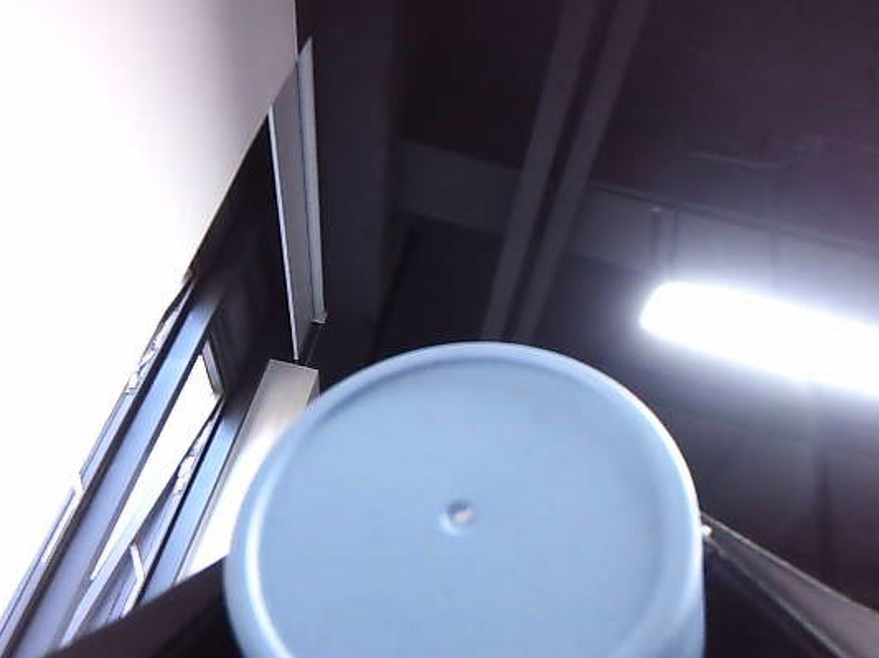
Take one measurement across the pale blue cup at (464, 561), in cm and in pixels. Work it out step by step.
Real span ~ 5.8 cm
Opposite edges: (225, 561), (703, 561)
Apparent span = 703 - 225 = 478 px
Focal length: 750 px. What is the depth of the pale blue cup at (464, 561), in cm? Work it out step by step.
Depth = focal length * real span / apparent span = 750 * 5.8 / 478 = 9.1 cm
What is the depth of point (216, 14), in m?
1.29
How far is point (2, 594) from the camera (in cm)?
133.6
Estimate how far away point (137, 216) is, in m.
1.28
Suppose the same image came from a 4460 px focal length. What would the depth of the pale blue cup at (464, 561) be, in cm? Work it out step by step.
Depth = focal length * real span / apparent span = 4460 * 5.8 / 478 = 54.1 cm
